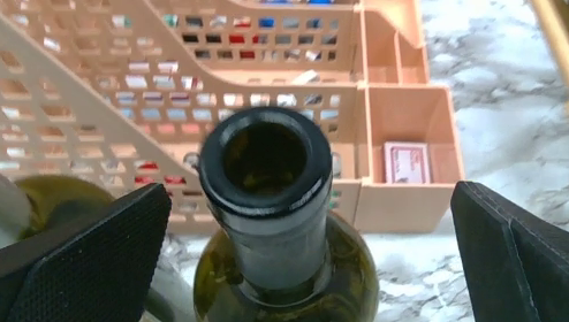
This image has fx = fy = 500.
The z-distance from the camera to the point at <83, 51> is 35 centimetres.
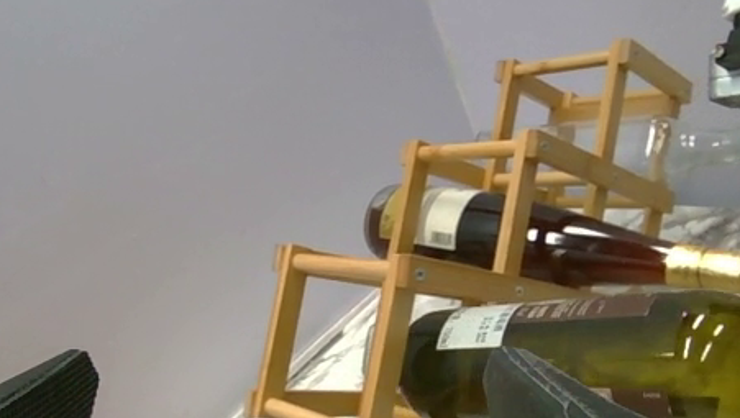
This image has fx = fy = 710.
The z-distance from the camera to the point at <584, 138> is 71 centimetres.
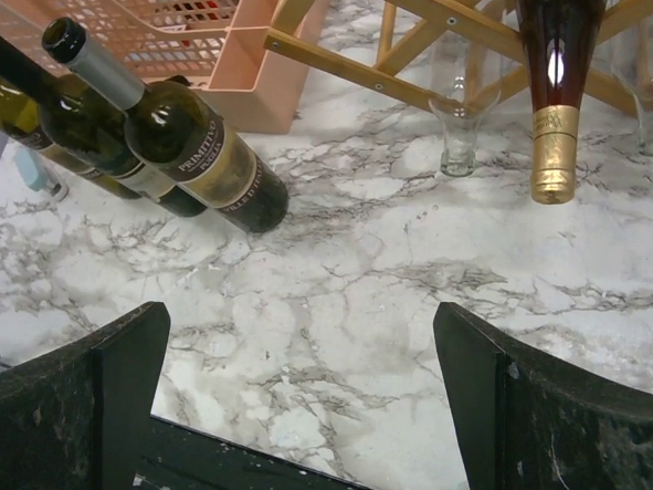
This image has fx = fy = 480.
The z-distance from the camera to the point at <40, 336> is 63 centimetres.
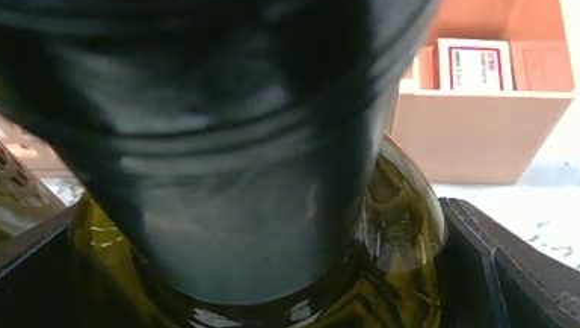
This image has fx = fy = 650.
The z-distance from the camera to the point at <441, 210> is 13 centimetres.
